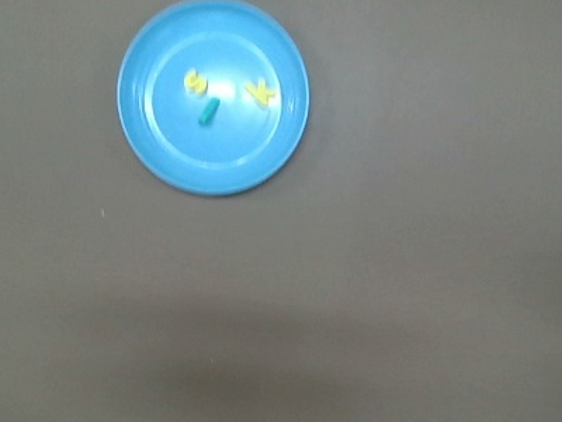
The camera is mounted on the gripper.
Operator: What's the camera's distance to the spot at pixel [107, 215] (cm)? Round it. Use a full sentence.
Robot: The spot at pixel [107, 215] has a depth from the camera of 60 cm.
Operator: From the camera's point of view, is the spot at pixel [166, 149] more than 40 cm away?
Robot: Yes.
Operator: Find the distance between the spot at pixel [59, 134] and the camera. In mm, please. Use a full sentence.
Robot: Looking through the camera, the spot at pixel [59, 134] is about 590 mm away.
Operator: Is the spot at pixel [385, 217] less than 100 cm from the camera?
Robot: Yes.
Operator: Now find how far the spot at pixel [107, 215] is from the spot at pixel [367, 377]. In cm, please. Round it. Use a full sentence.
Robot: Measured in 3D, the distance from the spot at pixel [367, 377] to the spot at pixel [107, 215] is 34 cm.
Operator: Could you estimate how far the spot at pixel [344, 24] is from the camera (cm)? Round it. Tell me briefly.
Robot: The depth of the spot at pixel [344, 24] is 58 cm.
